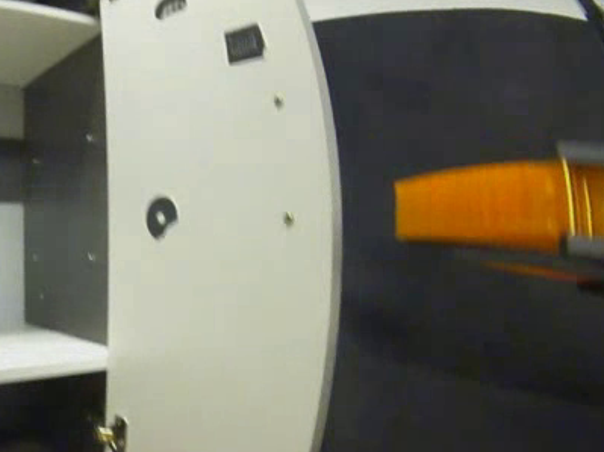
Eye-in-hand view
Depth ordering question: the point at 21,174 in front of the point at 88,29 relative to the camera? (yes/no)

No.

please estimate depth for the point at 73,150
Give it in cm.

About 53.7 cm from the camera.

depth check: the point at 295,50 vs the point at 127,71, which is farther

The point at 127,71 is the farther one.

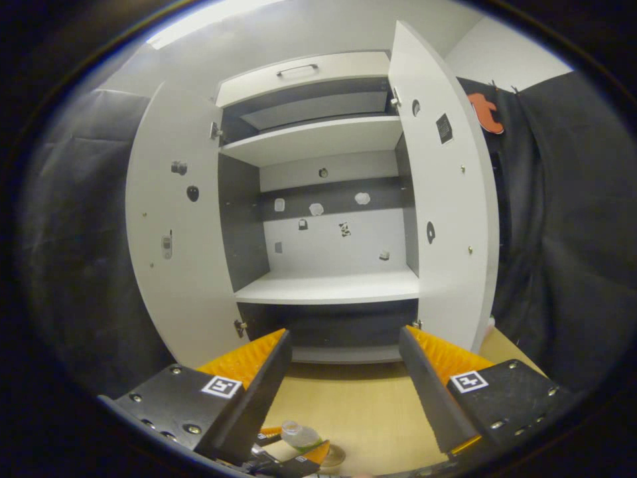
Depth ordering question: the point at 334,318 in front of the cabinet seen at 326,285 relative to the camera? (yes/no)

No.

please estimate depth for the point at 231,232
Give it in cm.

About 58.0 cm from the camera.

depth check: the point at 353,260 vs the point at 375,134, which is farther

The point at 353,260 is the farther one.

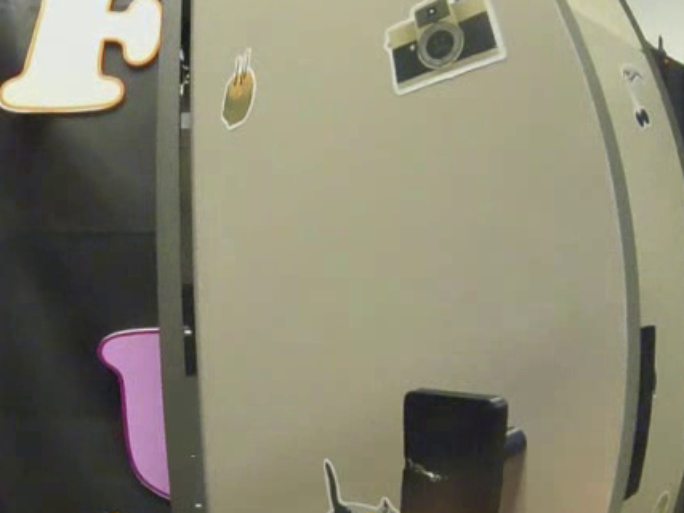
Depth ordering question: the point at 120,274 in front of the point at 537,129 relative to the camera? (yes/no)

No.

please estimate depth for the point at 95,234
Give it in cm.

About 56.9 cm from the camera.

depth check: the point at 470,315 vs the point at 277,36, which is farther

The point at 277,36 is the farther one.

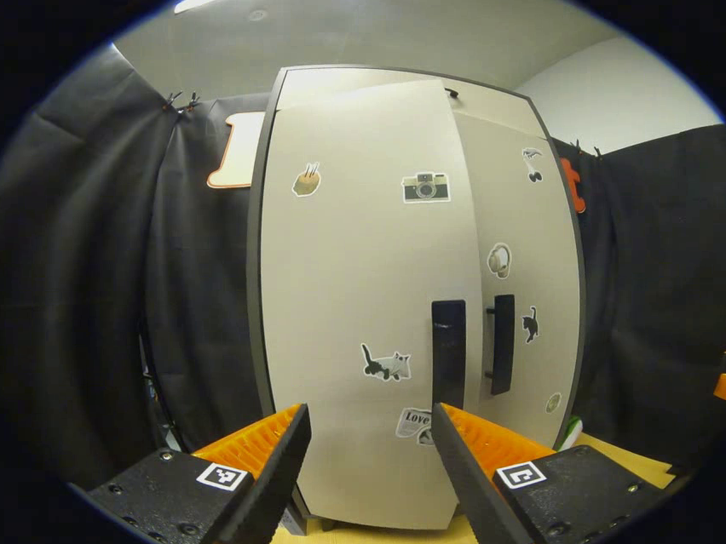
Depth ordering question: the point at 182,167 in front of the cat sticker seen at 387,365 relative to the camera? (yes/no)

No.

please estimate depth for the point at 189,139
Give it in cm.

About 59.6 cm from the camera.

